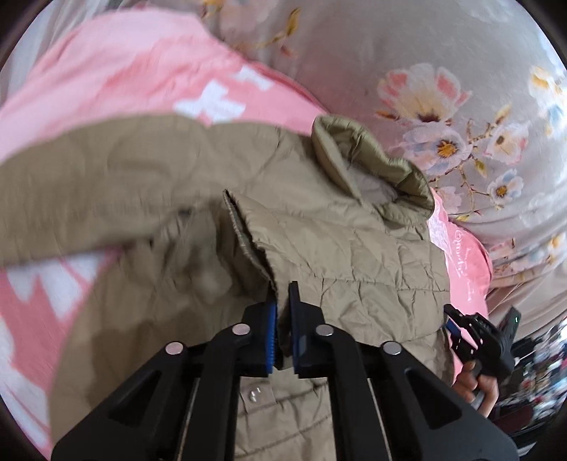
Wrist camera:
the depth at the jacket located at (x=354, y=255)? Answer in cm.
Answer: 22.3
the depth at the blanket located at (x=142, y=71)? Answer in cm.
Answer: 21.9
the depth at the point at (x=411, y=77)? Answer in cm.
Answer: 30.0
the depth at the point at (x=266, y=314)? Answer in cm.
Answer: 9.1
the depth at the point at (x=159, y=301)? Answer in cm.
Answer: 13.0
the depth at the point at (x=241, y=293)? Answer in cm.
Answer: 16.1
